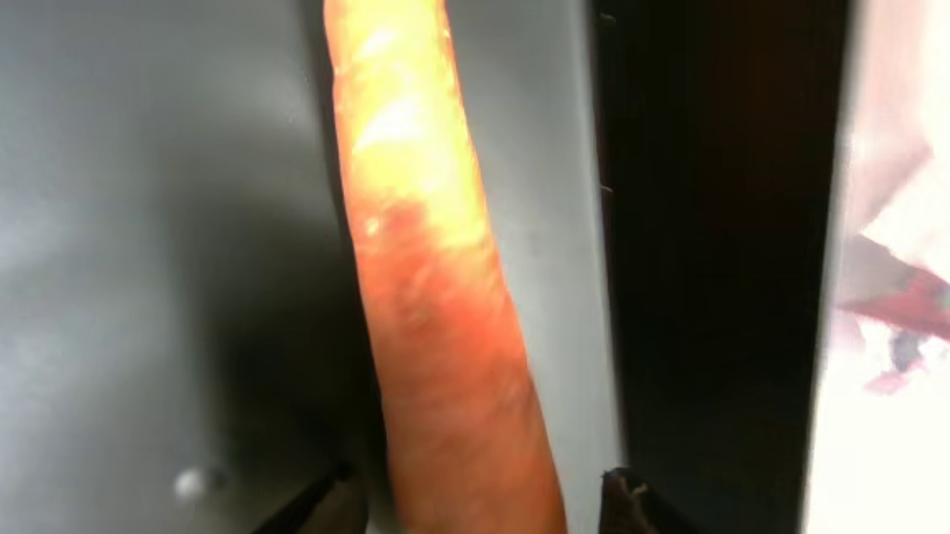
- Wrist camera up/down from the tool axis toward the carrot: Up
